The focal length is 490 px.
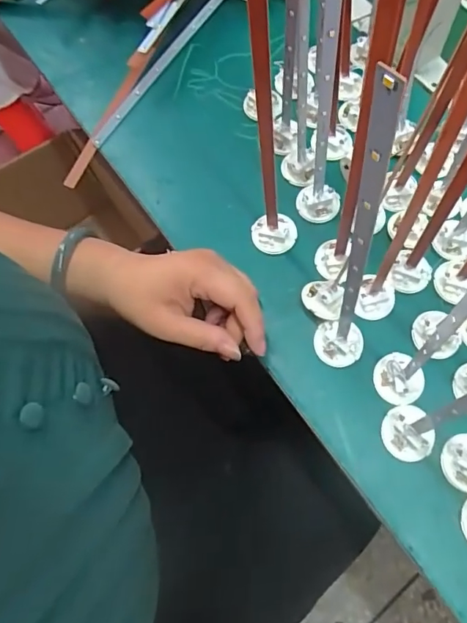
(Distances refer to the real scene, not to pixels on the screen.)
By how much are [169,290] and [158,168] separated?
147 millimetres

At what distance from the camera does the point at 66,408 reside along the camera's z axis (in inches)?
10.64

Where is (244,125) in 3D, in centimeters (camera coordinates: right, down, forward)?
(1.5, -18.6, 46.4)

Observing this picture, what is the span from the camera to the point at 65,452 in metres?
0.258

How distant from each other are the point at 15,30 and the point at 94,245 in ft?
0.923

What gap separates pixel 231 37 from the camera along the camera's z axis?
50.1cm

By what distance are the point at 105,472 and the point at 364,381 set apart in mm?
200

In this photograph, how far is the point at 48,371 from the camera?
0.886 ft

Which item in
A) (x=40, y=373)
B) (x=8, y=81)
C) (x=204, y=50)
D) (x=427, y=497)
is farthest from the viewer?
(x=8, y=81)

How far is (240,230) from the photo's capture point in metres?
0.427

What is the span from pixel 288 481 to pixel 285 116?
1.414 feet

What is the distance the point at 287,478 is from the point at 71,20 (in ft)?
1.878

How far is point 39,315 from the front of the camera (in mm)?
282

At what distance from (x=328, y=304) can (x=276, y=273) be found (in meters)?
0.058

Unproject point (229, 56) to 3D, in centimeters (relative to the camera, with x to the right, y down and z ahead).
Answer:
(-0.1, -26.9, 48.8)

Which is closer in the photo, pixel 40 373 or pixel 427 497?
pixel 40 373

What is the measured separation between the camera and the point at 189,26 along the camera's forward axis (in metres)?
0.489

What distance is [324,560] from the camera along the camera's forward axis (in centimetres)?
58.1

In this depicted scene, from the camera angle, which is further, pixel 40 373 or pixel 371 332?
pixel 371 332

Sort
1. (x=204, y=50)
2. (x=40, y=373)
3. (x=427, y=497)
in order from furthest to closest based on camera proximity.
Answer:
(x=204, y=50) → (x=427, y=497) → (x=40, y=373)

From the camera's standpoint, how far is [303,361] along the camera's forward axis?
1.269ft

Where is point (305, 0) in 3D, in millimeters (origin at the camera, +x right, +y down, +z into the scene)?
(43, -183, 261)
